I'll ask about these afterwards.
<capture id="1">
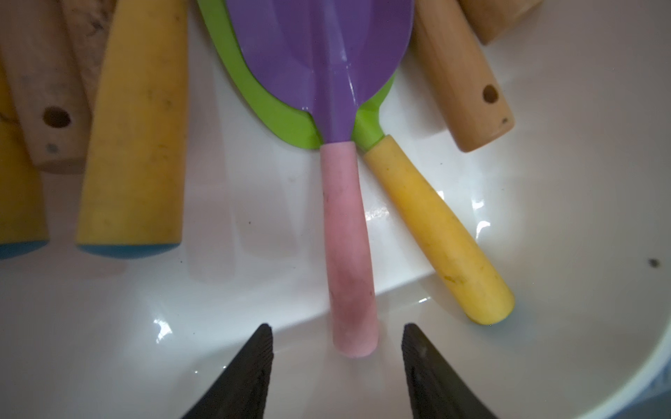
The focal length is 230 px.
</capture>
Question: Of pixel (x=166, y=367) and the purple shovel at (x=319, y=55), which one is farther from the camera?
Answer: It would be pixel (x=166, y=367).

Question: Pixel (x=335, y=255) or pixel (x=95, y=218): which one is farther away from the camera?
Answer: Pixel (x=335, y=255) is deeper.

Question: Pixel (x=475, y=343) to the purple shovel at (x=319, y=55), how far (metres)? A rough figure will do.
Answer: Roughly 0.14 m in a straight line.

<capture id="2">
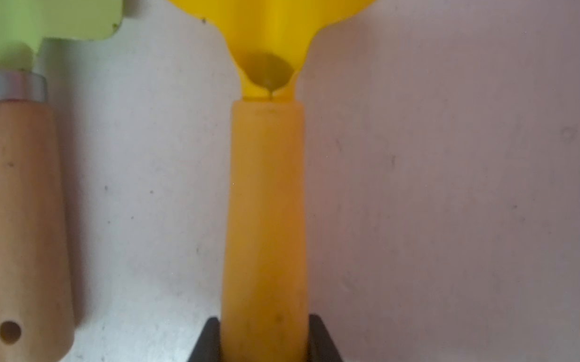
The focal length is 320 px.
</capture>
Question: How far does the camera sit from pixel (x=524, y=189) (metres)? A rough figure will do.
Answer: Estimated at 0.10 m.

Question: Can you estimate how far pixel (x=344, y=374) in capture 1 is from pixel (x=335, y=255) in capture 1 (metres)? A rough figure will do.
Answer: About 0.06 m.

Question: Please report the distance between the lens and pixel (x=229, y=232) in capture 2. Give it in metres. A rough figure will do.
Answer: Estimated at 0.08 m.

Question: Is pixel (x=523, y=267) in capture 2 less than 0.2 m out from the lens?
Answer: yep

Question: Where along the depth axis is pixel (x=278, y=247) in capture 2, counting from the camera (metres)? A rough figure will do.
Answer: 0.08 m or so.

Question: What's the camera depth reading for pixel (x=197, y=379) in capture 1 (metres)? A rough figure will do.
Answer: Estimated at 0.13 m.

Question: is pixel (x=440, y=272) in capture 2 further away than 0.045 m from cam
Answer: yep

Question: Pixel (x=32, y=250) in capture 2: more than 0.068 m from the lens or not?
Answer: yep

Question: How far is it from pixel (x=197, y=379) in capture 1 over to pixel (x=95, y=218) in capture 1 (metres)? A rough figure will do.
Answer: Somewhere around 0.11 m.

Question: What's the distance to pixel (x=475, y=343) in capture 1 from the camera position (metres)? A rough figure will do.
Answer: I'd estimate 0.11 m.

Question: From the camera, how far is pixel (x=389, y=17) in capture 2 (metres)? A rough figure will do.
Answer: It's 0.10 m away.

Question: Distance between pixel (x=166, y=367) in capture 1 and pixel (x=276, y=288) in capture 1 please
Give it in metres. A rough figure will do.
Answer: It's about 0.07 m.

